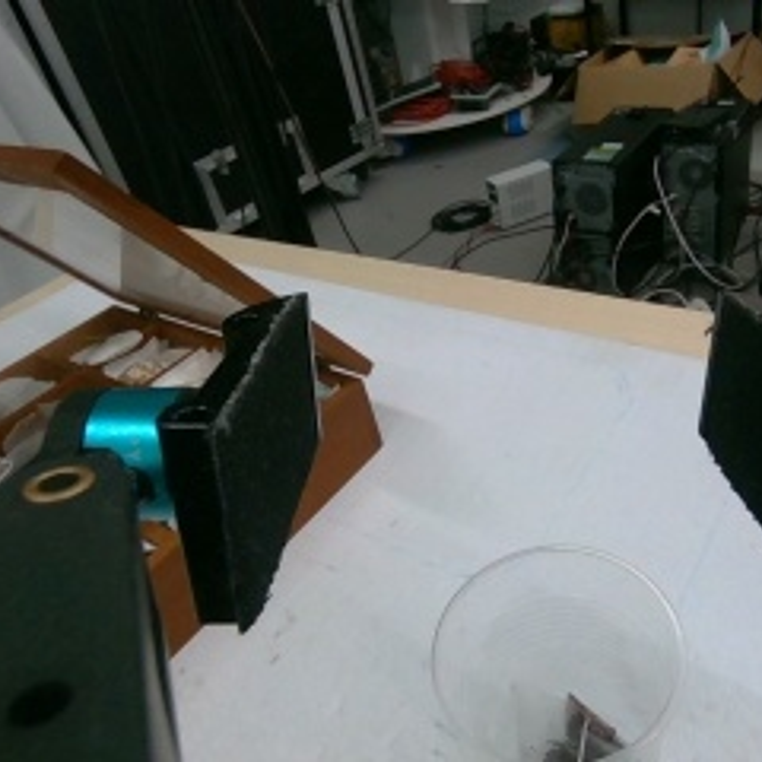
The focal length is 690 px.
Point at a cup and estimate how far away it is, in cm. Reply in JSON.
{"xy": [557, 639], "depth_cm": 21.7}
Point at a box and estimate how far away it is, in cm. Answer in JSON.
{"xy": [646, 71], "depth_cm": 237.1}
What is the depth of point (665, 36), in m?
2.871
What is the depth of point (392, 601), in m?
0.327
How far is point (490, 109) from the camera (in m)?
2.884
